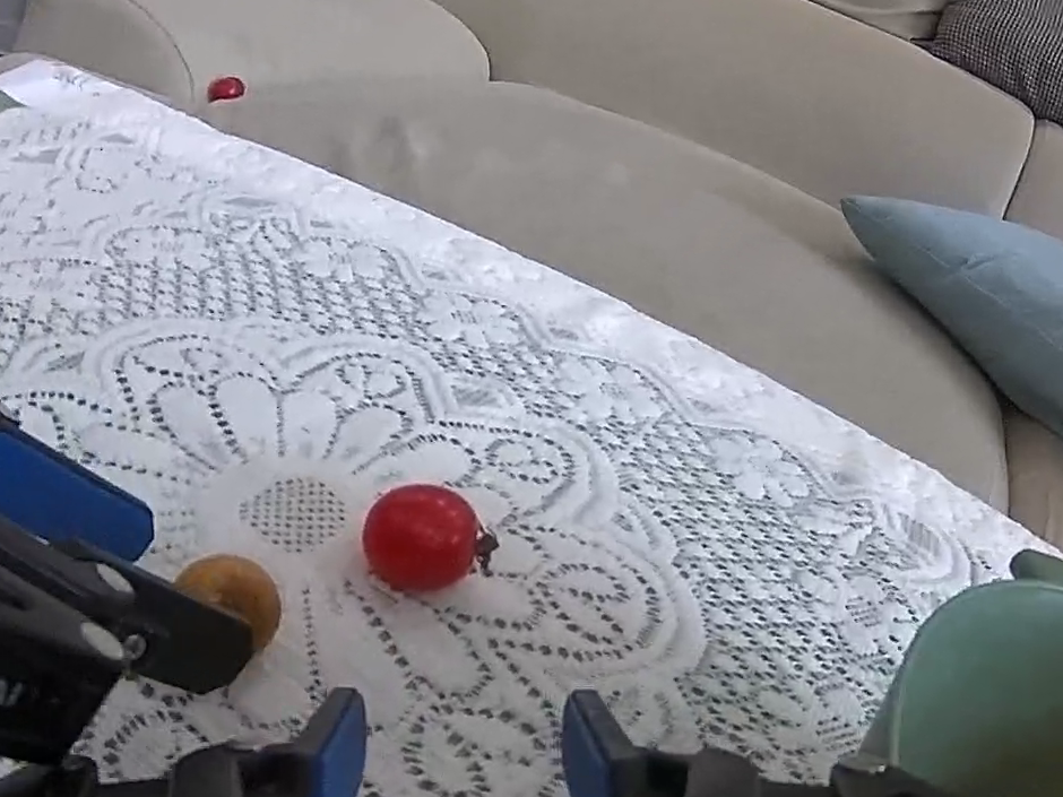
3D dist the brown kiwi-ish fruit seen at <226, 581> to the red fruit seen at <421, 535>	6.2 cm
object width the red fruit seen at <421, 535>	3.3 cm
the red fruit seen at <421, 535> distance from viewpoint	23.2 cm
